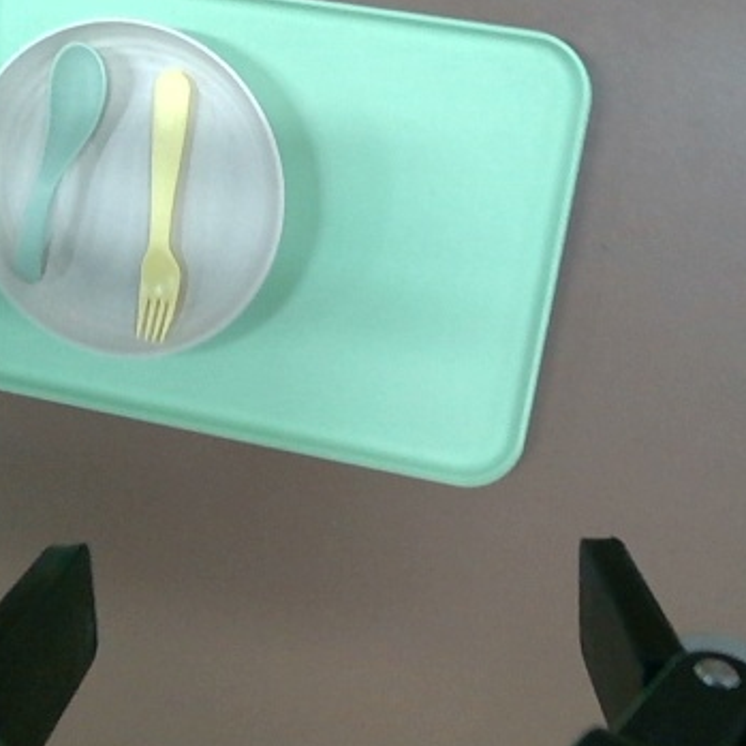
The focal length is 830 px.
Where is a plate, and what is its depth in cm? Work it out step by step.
Location: (227, 219)
Edges: (122, 20), (122, 353)
Span in the image = 353 − 20 = 333 px
True span ≈ 19.8 cm
Distance = focal length × true span / span in the image = 830 × 19.8 / 333 = 49.4 cm
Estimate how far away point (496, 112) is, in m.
0.463
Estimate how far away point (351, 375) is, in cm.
49.9
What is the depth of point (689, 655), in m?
0.111
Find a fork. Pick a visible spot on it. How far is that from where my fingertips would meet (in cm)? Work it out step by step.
Where the fingertips would meet: pixel (337, 554), depth ≈ 16.4 cm
Fork: pixel (161, 272), depth ≈ 49.8 cm
Forward = object depth − fingertip depth = 49.8 − 16.4 = 33.4 cm
Right of the fingertips ≈ -12.8 cm
Down from the fingertips ≈ -4.8 cm
Total distance = √(forward² + right² + down²) = √(33.4² + (-12.8)² + (-4.8)²) = 36.1 cm
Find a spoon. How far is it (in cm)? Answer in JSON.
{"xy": [75, 73], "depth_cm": 47.9}
